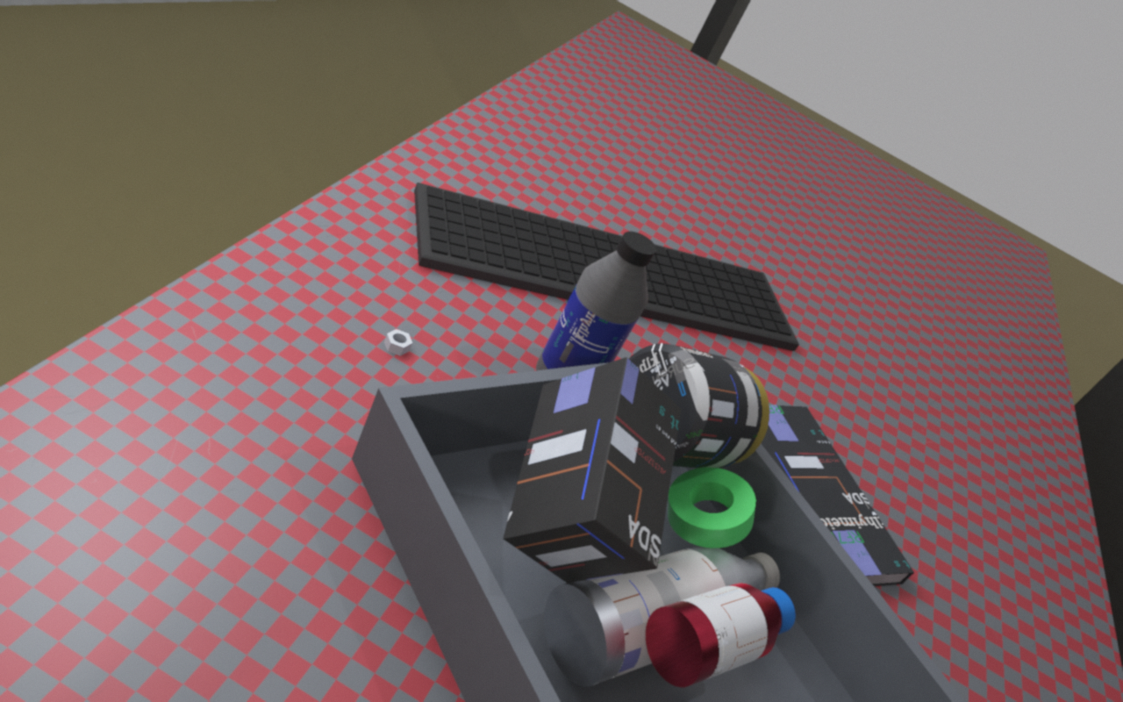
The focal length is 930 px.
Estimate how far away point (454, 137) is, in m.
1.102
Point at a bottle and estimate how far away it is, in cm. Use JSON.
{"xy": [623, 605], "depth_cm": 58.9}
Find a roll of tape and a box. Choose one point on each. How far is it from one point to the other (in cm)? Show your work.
Roll of tape: at (711, 524), depth: about 66.0 cm
Box: at (596, 475), depth: about 55.2 cm
Offset in the image plane: about 9.9 cm
Depth offset = 66.0 - 55.2 = 10.8 cm
Straight-line distance = sqrt(offset in the image plane^2 + depth offset^2) = sqrt(9.9^2 + 10.8^2) = 14.7 cm
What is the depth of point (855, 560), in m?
0.789
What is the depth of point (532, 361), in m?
0.847
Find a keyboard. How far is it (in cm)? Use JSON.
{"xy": [571, 247], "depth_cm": 98.8}
